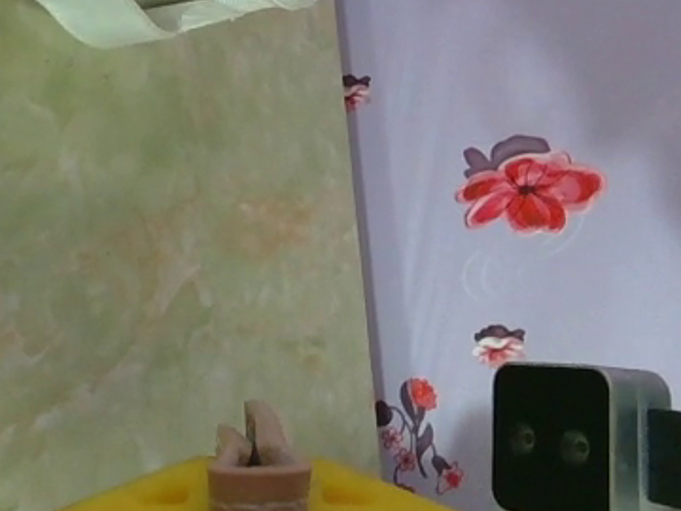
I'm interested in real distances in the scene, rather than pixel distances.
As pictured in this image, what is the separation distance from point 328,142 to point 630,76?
0.263 meters

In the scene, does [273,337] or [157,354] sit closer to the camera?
[157,354]

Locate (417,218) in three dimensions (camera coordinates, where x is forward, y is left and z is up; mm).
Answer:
(707, -70, 35)

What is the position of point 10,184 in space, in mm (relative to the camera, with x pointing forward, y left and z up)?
(264, 123, 26)

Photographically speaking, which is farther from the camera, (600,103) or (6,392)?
(600,103)

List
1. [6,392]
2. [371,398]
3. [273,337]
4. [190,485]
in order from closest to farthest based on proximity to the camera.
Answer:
[190,485] → [6,392] → [273,337] → [371,398]

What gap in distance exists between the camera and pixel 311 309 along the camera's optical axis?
530 mm

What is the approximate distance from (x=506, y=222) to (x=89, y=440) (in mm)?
471

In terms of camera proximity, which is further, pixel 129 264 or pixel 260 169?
pixel 260 169

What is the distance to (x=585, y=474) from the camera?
0.650 ft

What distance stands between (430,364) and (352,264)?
0.464ft

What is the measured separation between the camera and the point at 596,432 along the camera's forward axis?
0.197 meters

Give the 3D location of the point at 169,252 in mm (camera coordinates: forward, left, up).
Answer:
(363, 85, 1)

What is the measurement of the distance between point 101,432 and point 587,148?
50.0 cm

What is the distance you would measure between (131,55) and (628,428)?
0.882 ft

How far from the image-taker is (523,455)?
0.702ft

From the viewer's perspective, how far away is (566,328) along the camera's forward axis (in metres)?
0.666

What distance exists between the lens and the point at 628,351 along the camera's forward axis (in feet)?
2.136

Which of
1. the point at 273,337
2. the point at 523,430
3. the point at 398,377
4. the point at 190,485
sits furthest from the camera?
the point at 398,377

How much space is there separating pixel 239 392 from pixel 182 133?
0.147 m

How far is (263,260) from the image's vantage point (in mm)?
467

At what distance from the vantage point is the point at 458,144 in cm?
69.4

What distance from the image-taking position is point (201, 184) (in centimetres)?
40.1
